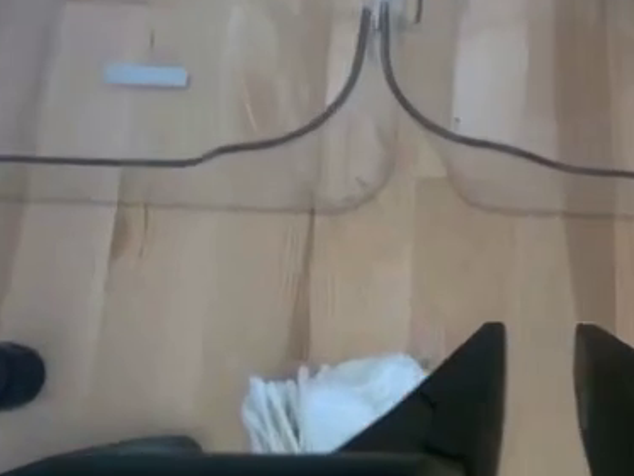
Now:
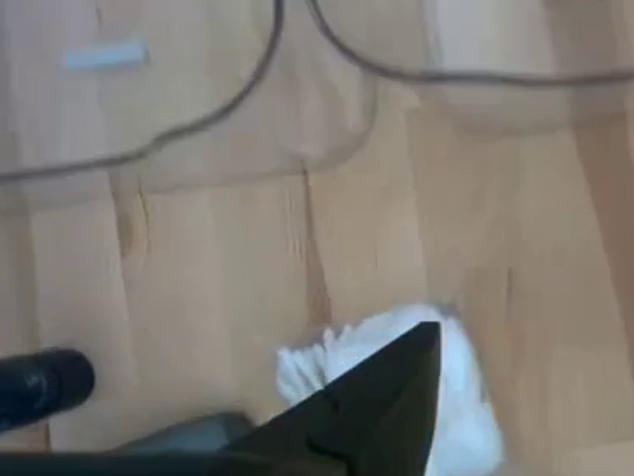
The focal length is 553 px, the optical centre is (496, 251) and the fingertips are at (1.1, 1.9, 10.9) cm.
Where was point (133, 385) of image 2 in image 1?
[82, 393]
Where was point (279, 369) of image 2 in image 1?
[248, 398]
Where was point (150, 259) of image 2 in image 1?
[141, 265]
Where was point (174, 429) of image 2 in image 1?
[122, 445]
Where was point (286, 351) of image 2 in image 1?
[259, 380]
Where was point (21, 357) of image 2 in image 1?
out of view
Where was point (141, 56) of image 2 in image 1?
[184, 81]
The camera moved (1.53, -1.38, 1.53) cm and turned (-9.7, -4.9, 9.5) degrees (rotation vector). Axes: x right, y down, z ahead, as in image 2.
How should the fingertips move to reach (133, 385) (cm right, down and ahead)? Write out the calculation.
Match in image 1: (82, 393)
Lens distortion: small
Corrected for the turn = (82, 393) rotated by (9.7, 4.9, -9.5) degrees = (183, 348)
Shift in x = 183 − 133 = 50 px
Pixels from centre = 183 − 496 = -313 px
Depth = (focal length × move right − pixels from centre × move ahead) ÷ shift = (553 × 1.53 − (-313) × 1.53) ÷ 50 = (846.09 − (-478.89)) ÷ 50 = 1324.98 ÷ 50 = 26.5 cm
Right of the camera ≈ -17.6 cm
Down from the camera ≈ 6.4 cm
From the fingertips = (right, down, depth) − fingertips = (-17.6, 6.4, 26.5) − (1.1, 1.9, 10.9) = (-18.7, 4.5, 15.6) cm
Between the fingers? no
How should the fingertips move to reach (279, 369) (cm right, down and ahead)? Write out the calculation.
Match in image 1: (248, 398)
Lens distortion: small
Corrected for the turn = (248, 398) rotated by (9.7, 4.9, -9.5) degrees = (328, 331)
Shift in x = 328 − 279 = 49 px
Pixels from centre = 328 − 496 = -168 px
Depth = (focal length × move right − pixels from centre × move ahead) ÷ shift = (553 × 1.53 − (-168) × 1.53) ÷ 49 = (846.09 − (-257.04)) ÷ 49 = 1103.13 ÷ 49 = 22.5 cm
Right of the camera = (x − centre x) × depth ÷ focal length = (279 − 496) × 22.5 ÷ 553 = -8.8 cm
Down from the camera = (y − centre y) × depth ÷ focal length = (369 − 251) × 22.5 ÷ 553 = 4.8 cm
From the fingertips = (right, down, depth) − fingertips = (-8.8, 4.8, 22.5) − (1.1, 1.9, 10.9) = (-9.9, 2.9, 11.6) cm
Between the fingers? no
